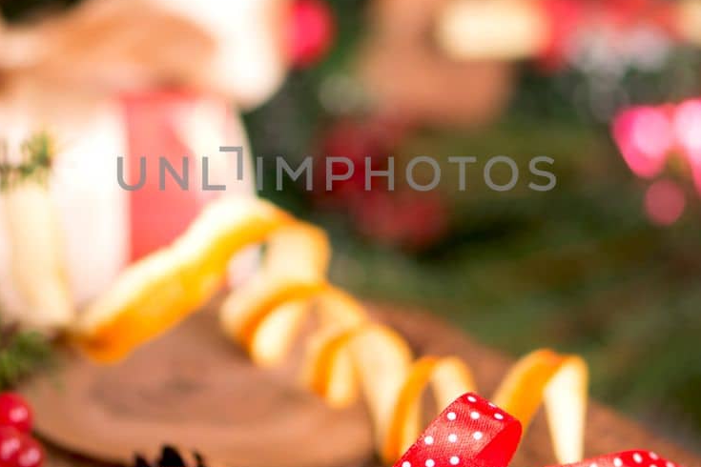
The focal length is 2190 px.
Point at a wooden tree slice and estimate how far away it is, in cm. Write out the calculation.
Location: (197, 410)
Edge pixels: (24, 389), (368, 432)
Span in the image = sqrt((368 - 24)**2 + (432 - 389)**2) = 347 px
True span ~ 8.2 cm
Depth = focal length * true span / span in the image = 2190 * 8.2 / 347 = 51.8 cm
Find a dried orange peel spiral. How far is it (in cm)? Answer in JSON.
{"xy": [324, 334], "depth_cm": 52.9}
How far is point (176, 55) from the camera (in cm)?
57.6
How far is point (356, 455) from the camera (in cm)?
50.1
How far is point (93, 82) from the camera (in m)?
0.567
